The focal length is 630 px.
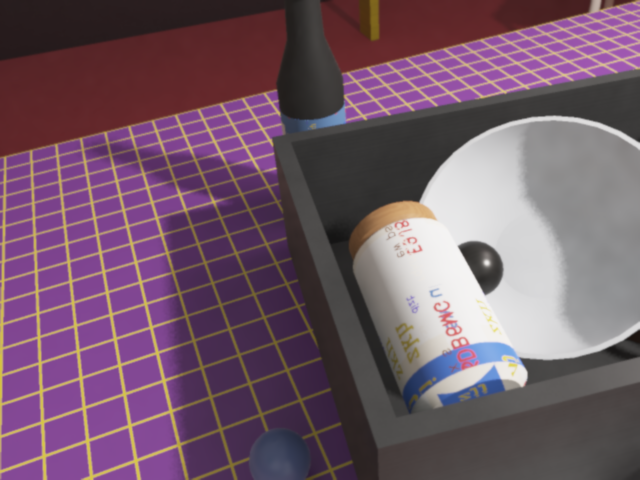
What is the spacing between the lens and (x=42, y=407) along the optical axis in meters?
0.477

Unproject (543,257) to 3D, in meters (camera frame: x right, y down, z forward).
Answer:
(0.160, 0.013, 0.448)

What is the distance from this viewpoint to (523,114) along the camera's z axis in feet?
1.804

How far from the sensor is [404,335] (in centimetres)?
33.8

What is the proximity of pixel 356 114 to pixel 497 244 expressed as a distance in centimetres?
36.8

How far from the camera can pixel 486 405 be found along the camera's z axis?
12.15 inches

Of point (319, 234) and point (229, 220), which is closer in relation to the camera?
point (319, 234)

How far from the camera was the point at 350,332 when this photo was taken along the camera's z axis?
35.2cm

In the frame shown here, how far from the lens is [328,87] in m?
0.537

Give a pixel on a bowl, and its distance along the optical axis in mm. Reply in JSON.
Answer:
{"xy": [551, 229], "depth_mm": 453}

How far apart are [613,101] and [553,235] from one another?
0.626ft

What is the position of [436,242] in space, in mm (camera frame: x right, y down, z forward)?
(68, 1, 368)

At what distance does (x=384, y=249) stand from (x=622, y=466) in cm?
18.8

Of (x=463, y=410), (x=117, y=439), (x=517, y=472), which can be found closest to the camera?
(x=463, y=410)

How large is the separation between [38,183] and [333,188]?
0.374 meters

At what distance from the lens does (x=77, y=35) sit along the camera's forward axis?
2.697 m

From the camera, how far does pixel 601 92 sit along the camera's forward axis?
21.82 inches

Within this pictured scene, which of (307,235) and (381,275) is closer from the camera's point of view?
(381,275)

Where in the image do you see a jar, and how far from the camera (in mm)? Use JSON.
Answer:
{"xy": [430, 310], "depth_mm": 335}
